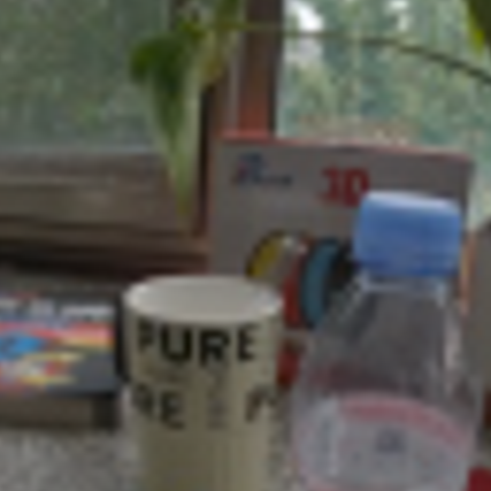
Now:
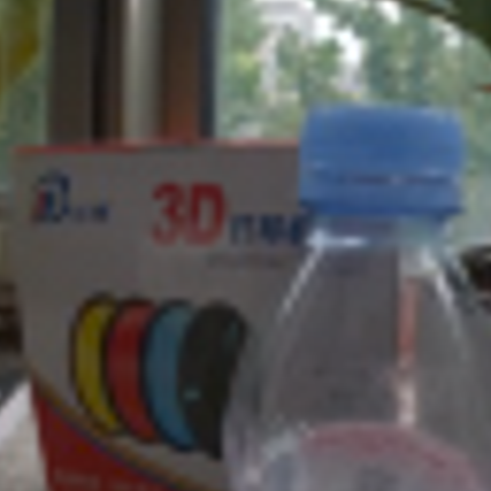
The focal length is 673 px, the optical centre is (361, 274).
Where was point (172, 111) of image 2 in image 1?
[248, 100]
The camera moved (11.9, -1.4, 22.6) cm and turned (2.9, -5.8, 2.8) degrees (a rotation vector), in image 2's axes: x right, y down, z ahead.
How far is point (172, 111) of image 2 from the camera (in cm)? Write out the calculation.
Same point in image 1: (248, 100)
Lens distortion: too large to triangulate
Depth by eye ≈ 64.1 cm
